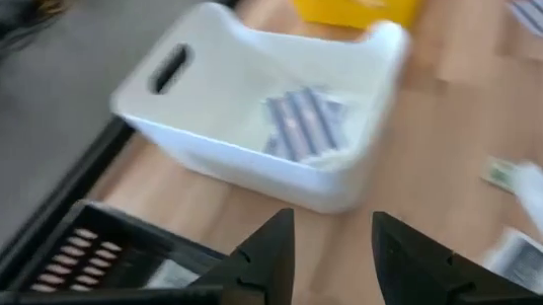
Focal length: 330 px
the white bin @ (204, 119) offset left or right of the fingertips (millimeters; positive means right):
-113
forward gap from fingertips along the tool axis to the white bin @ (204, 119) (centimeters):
22.5
